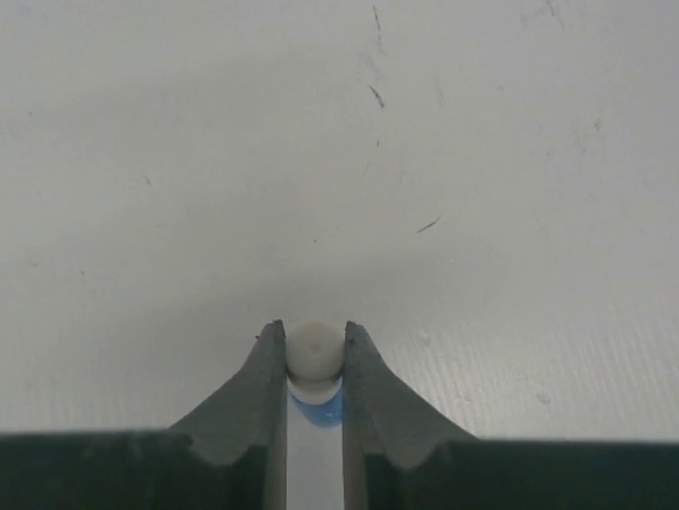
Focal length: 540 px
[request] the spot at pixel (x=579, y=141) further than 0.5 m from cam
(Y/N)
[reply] N
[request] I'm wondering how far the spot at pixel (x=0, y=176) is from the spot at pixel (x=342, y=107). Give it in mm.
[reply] 167 mm
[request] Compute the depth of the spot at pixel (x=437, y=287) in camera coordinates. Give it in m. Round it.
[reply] 0.24 m
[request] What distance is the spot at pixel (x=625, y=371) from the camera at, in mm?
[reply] 234 mm
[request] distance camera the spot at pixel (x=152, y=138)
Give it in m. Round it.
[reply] 0.26 m
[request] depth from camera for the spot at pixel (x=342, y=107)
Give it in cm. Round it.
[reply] 26 cm
